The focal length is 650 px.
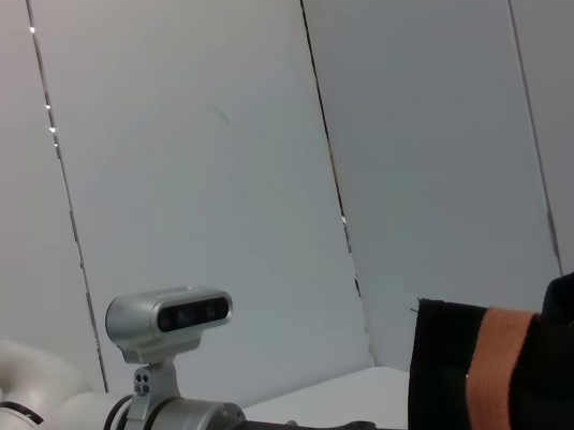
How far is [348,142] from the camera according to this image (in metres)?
1.032

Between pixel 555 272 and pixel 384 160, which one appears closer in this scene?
pixel 555 272

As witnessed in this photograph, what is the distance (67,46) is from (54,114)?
0.098 metres

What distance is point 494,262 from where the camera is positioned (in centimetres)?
80.7

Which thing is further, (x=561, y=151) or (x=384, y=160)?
(x=384, y=160)

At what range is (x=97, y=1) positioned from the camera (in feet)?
3.077

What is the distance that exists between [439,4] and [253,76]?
1.126 feet

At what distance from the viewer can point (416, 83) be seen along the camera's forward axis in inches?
33.87

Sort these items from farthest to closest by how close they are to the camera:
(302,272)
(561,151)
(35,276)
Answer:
(302,272)
(35,276)
(561,151)

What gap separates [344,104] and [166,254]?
0.358 metres

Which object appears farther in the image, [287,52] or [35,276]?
[287,52]

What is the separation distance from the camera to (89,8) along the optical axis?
0.932 metres

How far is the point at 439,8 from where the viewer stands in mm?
796

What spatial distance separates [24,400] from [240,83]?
2.022ft

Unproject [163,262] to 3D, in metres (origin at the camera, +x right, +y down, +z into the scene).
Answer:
(-0.182, 0.070, 0.956)

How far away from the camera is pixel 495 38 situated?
729 mm

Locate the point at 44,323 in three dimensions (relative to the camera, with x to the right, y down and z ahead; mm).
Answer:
(-325, 146, 877)

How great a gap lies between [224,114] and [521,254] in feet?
1.615

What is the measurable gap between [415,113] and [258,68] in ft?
0.965

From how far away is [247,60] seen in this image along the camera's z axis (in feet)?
3.403

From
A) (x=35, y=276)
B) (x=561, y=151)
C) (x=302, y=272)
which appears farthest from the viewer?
(x=302, y=272)

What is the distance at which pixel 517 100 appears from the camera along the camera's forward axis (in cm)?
72.1

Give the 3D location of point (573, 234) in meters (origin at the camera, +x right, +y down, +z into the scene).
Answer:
(0.305, 0.021, 0.696)
